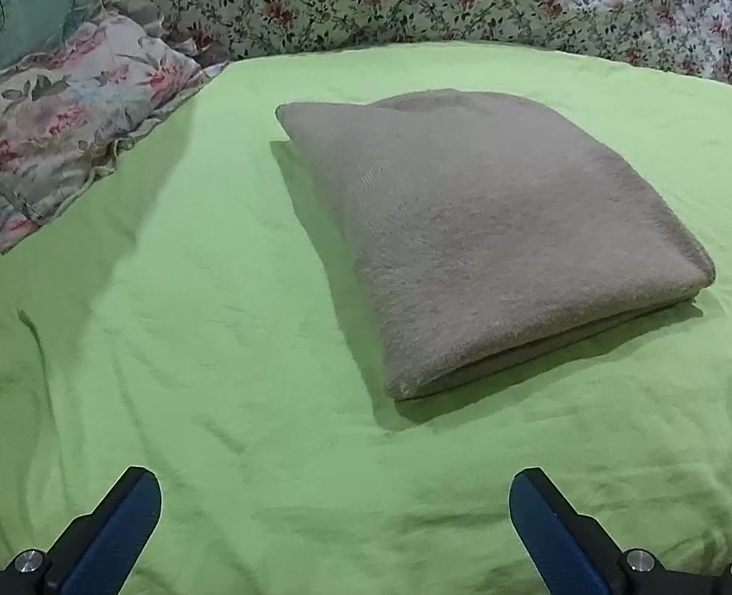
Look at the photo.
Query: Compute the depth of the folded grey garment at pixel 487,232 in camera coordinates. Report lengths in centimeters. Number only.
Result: 22.8
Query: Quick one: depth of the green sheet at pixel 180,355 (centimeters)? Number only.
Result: 23.1
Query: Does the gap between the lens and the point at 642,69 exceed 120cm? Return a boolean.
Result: false
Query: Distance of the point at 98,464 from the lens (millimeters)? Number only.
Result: 180
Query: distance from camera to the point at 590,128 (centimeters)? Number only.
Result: 41.5
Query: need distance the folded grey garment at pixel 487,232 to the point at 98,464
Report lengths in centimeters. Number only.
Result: 24.8
